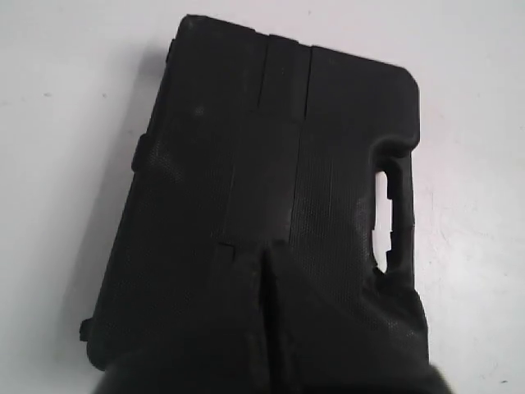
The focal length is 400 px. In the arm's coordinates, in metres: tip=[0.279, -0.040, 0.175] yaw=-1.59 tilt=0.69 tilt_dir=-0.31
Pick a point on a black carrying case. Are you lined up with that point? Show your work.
Black carrying case: at (352, 148)
Spot straight below the gripper: (202, 296)
Offset right in the picture: about 0.106 m
Offset up in the picture: about 0.110 m
Picture right, in the arm's axes = (cos(yaw), sin(yaw)) = (cos(-1.59), sin(-1.59)) = (-0.019, -1.000)
Picture up, in the arm's axes = (-sin(yaw), cos(yaw)) = (1.000, -0.019)
Move = offset right * picture right + offset up * picture up = 0.106 * (-0.019, -1.000) + 0.110 * (1.000, -0.019) = (0.108, -0.108) m
Target = tip + move = (0.279, -0.040) + (0.108, -0.108) = (0.387, -0.148) m
Distance to move = sqrt(0.108^2 + (-0.108)^2) = 0.153 m
Lined up (within 0.02 m)? 0.153 >= 0.02, so no
